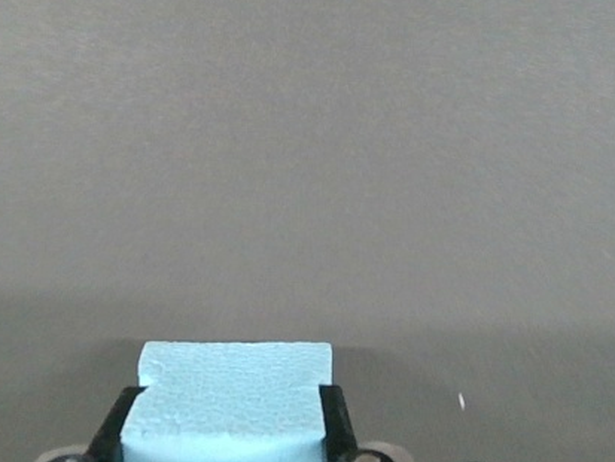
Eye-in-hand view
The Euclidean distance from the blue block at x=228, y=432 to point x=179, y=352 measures 4.2 centimeters.
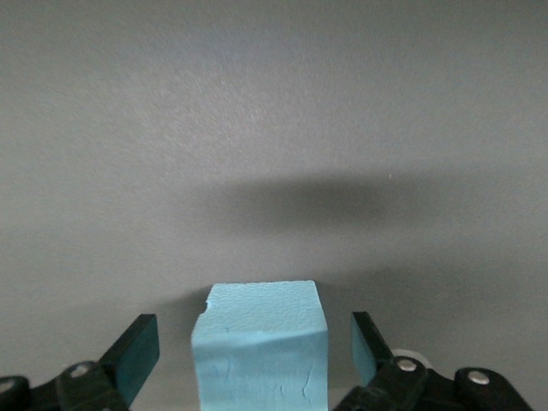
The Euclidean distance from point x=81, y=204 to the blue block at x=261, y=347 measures 12.6 centimeters.
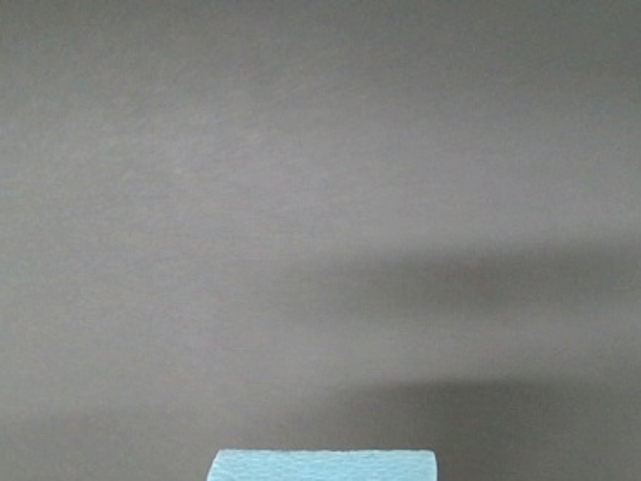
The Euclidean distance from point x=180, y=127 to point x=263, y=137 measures 3.8 centimeters.
